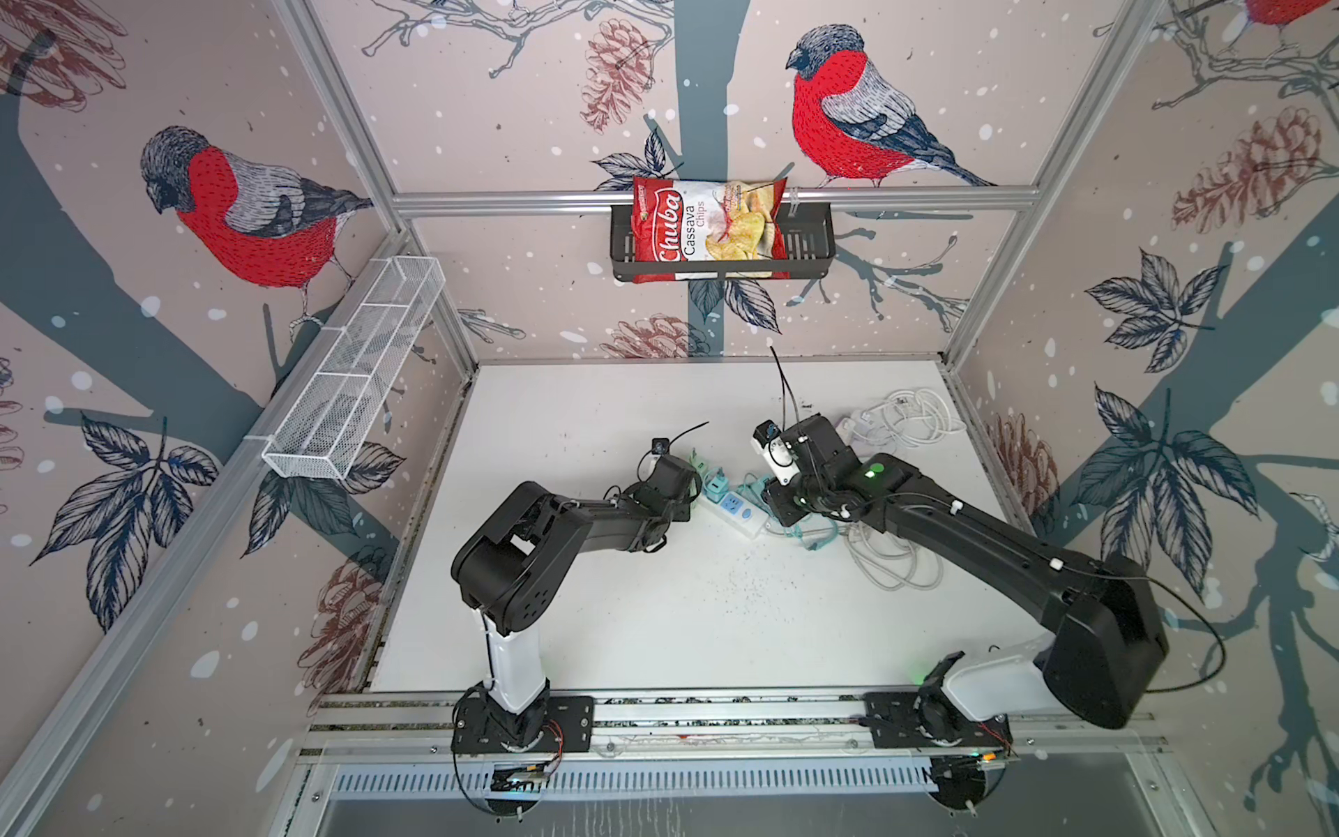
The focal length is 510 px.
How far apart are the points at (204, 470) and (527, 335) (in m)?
0.716
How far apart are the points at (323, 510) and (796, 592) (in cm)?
78.1
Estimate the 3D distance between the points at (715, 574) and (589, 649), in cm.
24.1
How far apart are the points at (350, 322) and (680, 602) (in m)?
0.703
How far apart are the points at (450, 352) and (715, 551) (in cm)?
79.4
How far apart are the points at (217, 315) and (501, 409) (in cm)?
56.9
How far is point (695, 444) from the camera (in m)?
1.108
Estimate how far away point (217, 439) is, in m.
0.640
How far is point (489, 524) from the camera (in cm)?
52.7
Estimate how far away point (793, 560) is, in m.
0.917
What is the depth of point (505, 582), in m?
0.488
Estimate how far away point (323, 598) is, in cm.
78.4
